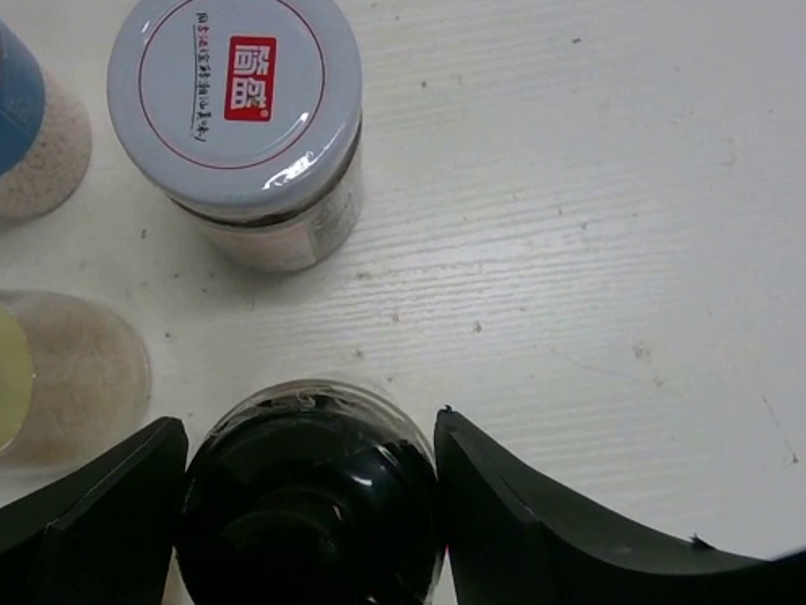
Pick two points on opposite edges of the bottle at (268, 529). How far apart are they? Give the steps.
Real span ~ 5.2 cm
Edge pixels: (177, 539), (436, 513)
Span in pixels = sqrt((436 - 177)**2 + (539 - 513)**2) = 260 px
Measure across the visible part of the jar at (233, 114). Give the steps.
Real span ~ 6.0 cm
Edge pixels: (111, 114), (361, 114)
Span in pixels = 361 - 111 = 250 px
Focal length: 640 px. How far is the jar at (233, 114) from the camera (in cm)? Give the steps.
Distance from the camera = focal length * real span / span in pixels = 640 * 6.0 / 250 = 15.4 cm
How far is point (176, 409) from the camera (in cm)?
24.2
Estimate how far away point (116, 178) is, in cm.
24.8
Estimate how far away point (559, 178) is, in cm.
24.2
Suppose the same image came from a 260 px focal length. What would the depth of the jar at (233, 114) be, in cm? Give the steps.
Distance from the camera = focal length * real span / span in pixels = 260 * 6.0 / 250 = 6.2 cm
